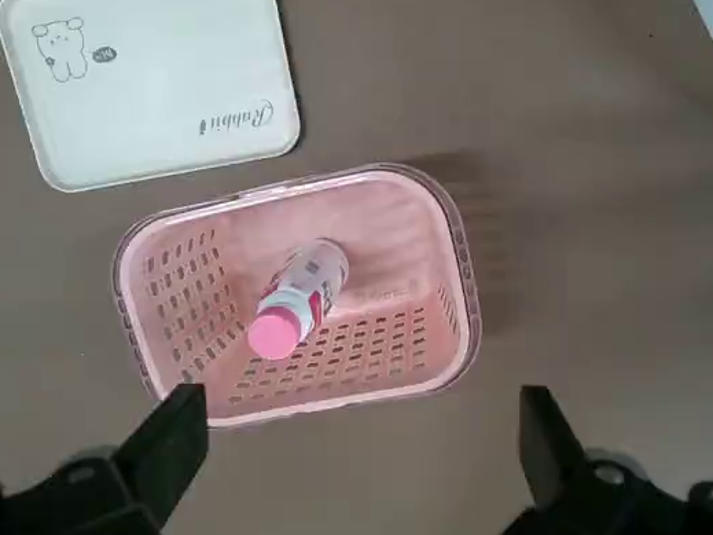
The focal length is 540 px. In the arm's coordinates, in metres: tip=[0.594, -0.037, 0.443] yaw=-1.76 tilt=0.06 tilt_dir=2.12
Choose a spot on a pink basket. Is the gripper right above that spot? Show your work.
Pink basket: at (180, 296)
Going straight down, the gripper lands at: (413, 198)
Gap right in the image ≈ -0.224 m
Gap up in the image ≈ -0.082 m
Image right, in the arm's axes = (cos(yaw), sin(yaw)) = (cos(-1.76), sin(-1.76)) = (-0.188, -0.982)
Image up, in the arm's axes = (-sin(yaw), cos(yaw)) = (0.982, -0.188)
Move = gap right × image right + gap up × image up = -0.224 × (-0.188, -0.982) + (-0.082) × (0.982, -0.188) = (-0.038, 0.235) m
Goal = tip + move = (0.594, -0.037) + (-0.038, 0.235) = (0.556, 0.198) m
Length of the move = √((-0.038)² + 0.235²) = 0.238 m
Lined up (within 0.02 m)? 0.238 ≥ 0.02, so no
